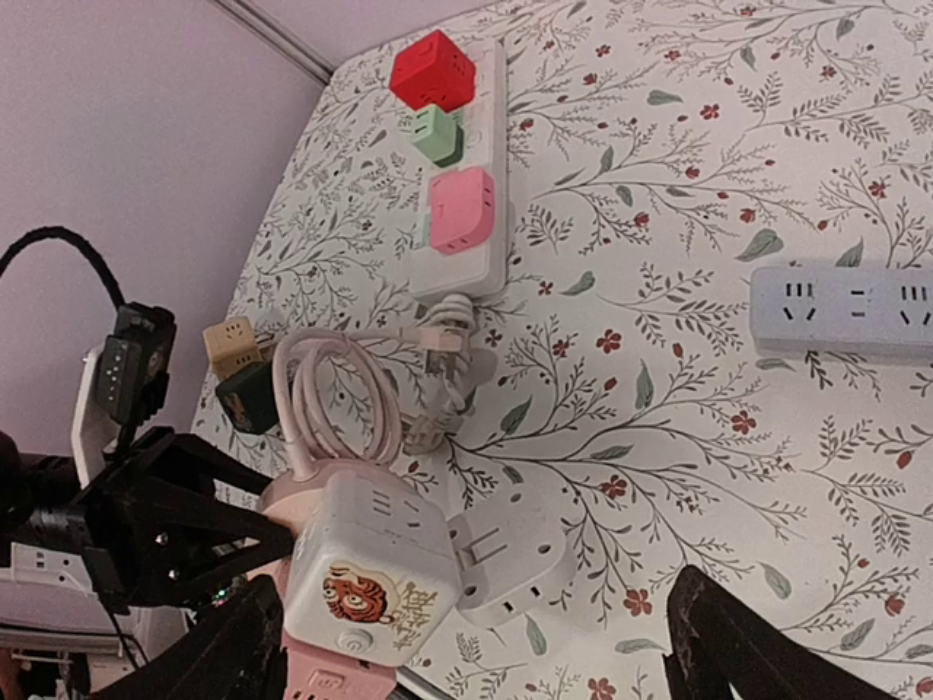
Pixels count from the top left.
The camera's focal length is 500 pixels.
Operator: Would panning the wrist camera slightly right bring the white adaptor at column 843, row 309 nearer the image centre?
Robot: Yes
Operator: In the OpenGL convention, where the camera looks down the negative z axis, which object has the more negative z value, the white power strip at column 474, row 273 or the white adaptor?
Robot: The white power strip
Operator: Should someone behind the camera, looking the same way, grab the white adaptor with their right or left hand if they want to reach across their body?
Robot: Left
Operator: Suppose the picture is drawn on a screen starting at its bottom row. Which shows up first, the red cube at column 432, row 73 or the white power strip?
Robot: The white power strip
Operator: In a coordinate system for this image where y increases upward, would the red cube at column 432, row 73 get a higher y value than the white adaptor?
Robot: Yes
